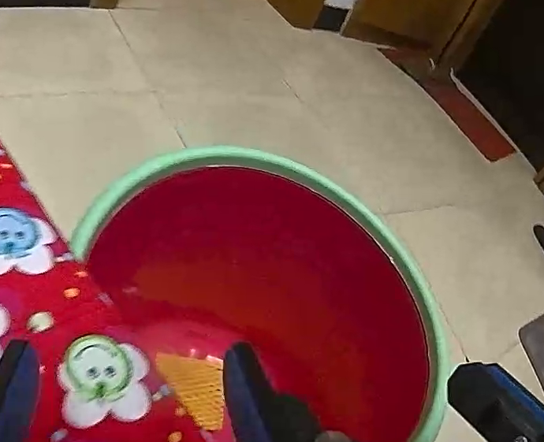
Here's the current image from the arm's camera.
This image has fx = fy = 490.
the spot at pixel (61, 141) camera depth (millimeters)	999
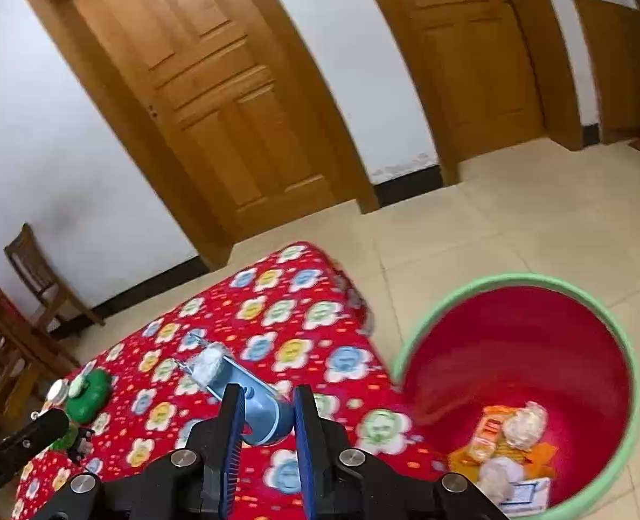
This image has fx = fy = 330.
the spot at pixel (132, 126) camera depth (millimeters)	1354
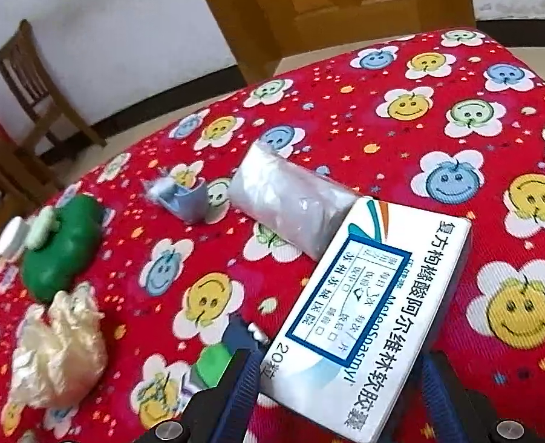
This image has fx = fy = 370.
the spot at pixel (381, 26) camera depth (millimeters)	1417
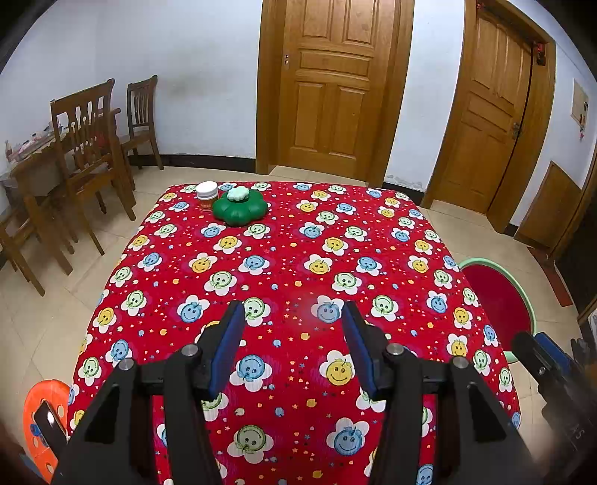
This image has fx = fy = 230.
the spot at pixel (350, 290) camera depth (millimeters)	278
